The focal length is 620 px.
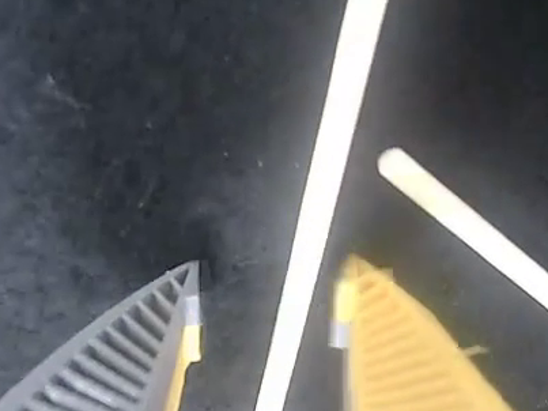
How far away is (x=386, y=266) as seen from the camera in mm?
118

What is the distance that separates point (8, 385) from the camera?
0.118 meters

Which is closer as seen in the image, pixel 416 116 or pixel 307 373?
pixel 416 116

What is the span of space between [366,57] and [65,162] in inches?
1.95

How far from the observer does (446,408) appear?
0.293ft

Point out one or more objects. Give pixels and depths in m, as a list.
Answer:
- chopstick [341,113]: 0.100 m

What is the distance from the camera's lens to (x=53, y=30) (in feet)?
0.281

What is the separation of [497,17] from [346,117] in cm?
2.8

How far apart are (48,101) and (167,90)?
0.057 ft

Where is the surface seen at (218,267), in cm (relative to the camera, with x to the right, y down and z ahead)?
(-1.0, 1.1, 11.1)

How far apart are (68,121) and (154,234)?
0.079 feet

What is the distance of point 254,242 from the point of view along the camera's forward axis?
0.110 metres

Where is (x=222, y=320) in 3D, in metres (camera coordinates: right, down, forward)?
(-0.010, 0.022, 0.118)

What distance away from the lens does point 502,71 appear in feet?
0.331

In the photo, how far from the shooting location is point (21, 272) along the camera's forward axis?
10.5 cm

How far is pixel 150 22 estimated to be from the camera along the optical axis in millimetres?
87

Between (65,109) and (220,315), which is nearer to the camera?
(65,109)
